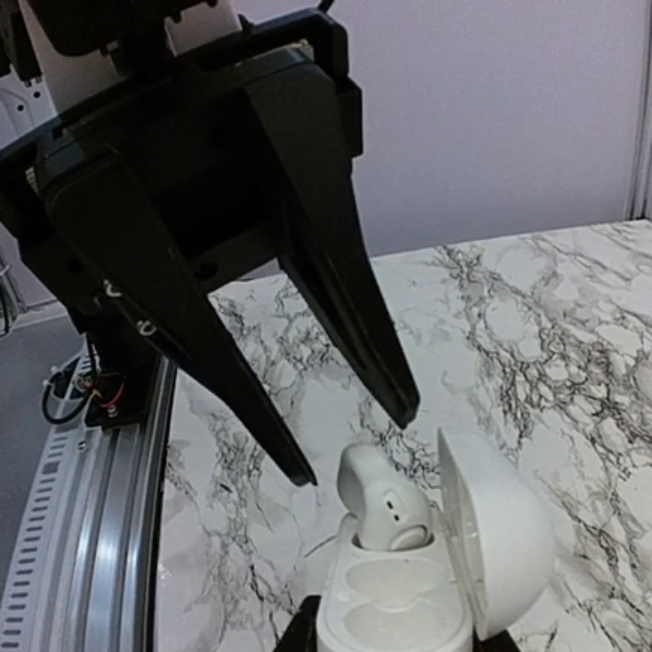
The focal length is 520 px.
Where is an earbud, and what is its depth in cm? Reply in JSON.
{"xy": [388, 505], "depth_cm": 9.6}
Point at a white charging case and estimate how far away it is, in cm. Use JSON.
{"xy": [400, 613], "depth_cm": 6.9}
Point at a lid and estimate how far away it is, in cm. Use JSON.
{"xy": [498, 523], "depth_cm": 6.7}
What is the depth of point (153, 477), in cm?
39.7
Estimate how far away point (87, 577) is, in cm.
31.8
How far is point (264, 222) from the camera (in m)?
0.143
